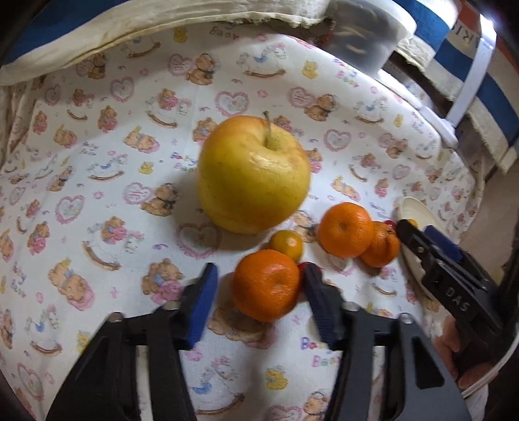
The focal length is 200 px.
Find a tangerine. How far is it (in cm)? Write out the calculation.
Location: (266, 285)
Endpoints: (233, 274), (298, 296)
Span in the image = √((298 - 233)² + (296 - 274)²) = 69 px
Real span ≈ 3.8 cm
Distance = focal length × real span / span in the image = 200 × 3.8 / 69 = 11.0 cm
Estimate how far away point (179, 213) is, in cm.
15.7
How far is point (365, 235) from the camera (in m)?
0.151
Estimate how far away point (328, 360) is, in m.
0.116
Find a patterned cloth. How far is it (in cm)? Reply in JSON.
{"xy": [129, 146], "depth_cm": 18.3}
